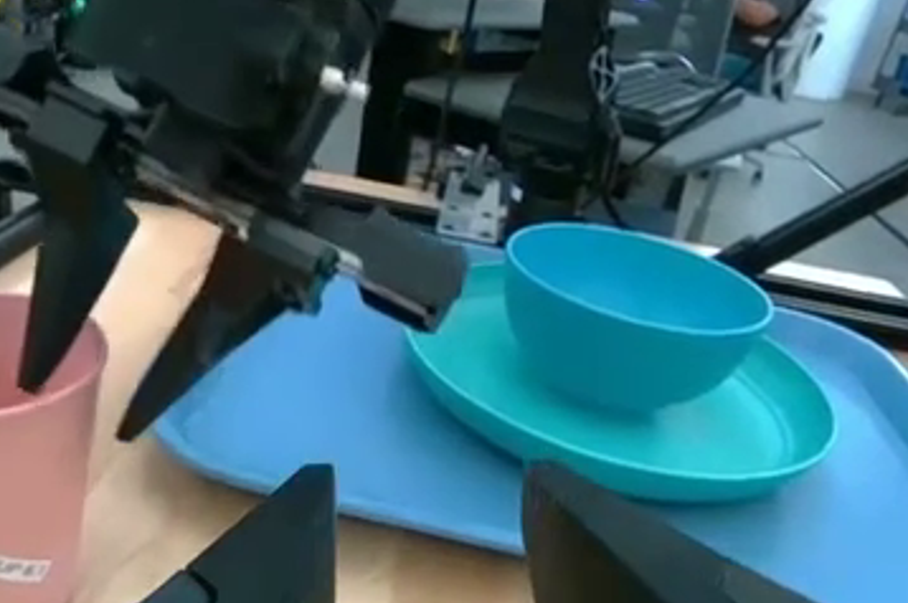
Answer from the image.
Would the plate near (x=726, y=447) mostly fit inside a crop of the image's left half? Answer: No.
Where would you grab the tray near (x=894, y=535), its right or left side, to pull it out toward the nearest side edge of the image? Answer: Right.
